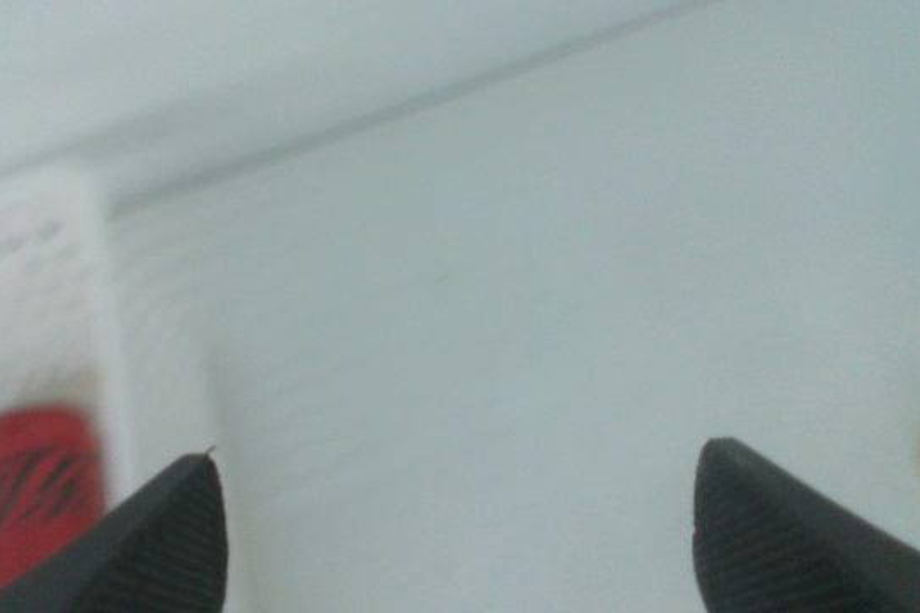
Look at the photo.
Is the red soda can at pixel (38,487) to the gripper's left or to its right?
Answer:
Left
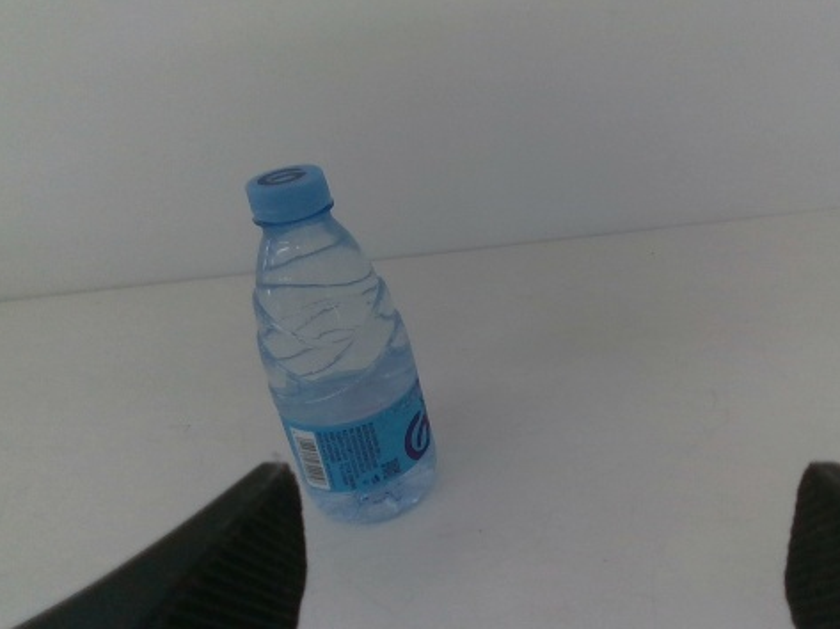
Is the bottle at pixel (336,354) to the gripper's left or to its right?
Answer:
Left
